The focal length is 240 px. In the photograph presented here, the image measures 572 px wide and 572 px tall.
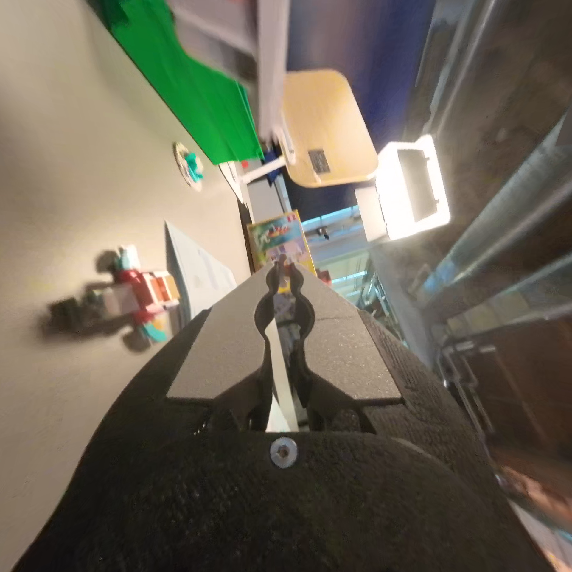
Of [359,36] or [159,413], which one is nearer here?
[159,413]

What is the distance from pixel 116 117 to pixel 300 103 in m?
0.555

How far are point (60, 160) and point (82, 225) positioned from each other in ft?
0.130

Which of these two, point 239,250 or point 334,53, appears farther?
point 334,53

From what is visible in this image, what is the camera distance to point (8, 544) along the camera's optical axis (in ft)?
0.264

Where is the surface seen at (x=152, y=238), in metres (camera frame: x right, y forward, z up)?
(-0.118, 0.212, 0.042)

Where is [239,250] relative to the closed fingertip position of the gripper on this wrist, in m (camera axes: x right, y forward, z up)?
(-0.097, 0.352, 0.062)

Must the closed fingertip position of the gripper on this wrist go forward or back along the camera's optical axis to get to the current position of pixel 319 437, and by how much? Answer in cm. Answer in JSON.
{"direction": "back", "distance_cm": 10.1}

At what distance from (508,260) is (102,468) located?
3.822 m

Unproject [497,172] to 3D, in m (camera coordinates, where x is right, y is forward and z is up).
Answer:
(2.361, 2.677, 1.268)

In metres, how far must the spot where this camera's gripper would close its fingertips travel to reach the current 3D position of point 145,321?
0.097

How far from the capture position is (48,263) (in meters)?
0.119

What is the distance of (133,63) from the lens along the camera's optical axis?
0.270 metres

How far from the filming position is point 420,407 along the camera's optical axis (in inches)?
2.44

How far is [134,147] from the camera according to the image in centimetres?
22.5

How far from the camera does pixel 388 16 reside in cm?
120.9

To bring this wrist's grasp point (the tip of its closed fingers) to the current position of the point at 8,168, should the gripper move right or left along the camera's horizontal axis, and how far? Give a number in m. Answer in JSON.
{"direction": "left", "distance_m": 0.131}

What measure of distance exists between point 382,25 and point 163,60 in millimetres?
1587

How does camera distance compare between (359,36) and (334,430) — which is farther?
(359,36)

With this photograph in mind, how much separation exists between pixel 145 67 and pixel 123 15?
4.8 cm

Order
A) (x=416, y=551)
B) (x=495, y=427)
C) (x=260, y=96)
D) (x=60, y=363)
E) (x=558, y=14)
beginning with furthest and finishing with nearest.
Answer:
(x=495, y=427) > (x=558, y=14) > (x=260, y=96) > (x=60, y=363) > (x=416, y=551)

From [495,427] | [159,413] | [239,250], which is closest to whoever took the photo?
[159,413]

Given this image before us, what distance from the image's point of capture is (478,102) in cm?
261.5

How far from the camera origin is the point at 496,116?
8.164 feet

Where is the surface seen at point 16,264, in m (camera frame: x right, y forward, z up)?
(-0.119, 0.106, 0.010)

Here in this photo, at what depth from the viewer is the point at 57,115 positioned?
0.490 feet

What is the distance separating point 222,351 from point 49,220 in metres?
0.127
